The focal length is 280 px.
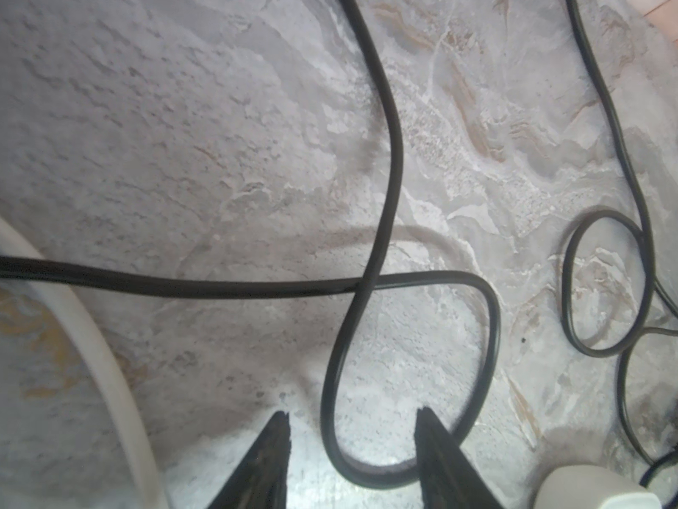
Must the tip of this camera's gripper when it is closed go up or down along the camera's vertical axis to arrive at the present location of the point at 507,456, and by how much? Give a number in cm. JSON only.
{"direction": "down", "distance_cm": 5.4}

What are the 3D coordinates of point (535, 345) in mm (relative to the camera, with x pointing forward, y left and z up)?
(165, -119, -51)

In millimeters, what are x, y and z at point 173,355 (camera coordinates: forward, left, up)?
(93, 52, -30)

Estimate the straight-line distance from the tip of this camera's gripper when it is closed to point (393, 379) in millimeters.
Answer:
36

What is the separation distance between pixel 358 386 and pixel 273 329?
4.3 cm

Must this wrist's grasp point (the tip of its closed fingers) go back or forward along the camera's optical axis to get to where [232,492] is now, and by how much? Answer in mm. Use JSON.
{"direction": "back", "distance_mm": 31}

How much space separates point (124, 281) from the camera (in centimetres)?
8.7

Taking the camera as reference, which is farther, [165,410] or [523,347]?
[523,347]

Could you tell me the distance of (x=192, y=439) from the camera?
0.094m

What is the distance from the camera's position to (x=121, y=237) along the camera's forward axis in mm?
88

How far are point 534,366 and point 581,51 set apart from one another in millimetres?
198

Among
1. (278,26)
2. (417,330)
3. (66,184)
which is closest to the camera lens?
(66,184)

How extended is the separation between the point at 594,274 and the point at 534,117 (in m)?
0.112

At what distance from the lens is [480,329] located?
0.147 metres

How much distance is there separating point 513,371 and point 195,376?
161 millimetres

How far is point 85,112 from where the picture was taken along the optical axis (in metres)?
0.086

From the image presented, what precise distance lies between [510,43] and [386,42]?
0.087 m

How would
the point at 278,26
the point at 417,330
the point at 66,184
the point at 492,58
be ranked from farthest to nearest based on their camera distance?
the point at 492,58
the point at 417,330
the point at 278,26
the point at 66,184

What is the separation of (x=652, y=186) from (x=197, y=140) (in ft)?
1.108

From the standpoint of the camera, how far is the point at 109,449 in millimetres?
86

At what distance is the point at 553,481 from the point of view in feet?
0.519

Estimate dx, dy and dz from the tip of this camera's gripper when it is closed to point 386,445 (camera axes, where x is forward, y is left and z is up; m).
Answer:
(0.029, -0.016, -0.026)

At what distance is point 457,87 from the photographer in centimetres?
14.2

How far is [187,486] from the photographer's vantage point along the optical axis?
0.093 meters

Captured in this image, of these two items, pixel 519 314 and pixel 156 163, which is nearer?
pixel 156 163

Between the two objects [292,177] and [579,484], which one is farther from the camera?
[579,484]

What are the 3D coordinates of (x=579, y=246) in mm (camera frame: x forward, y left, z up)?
(184, -162, 5)
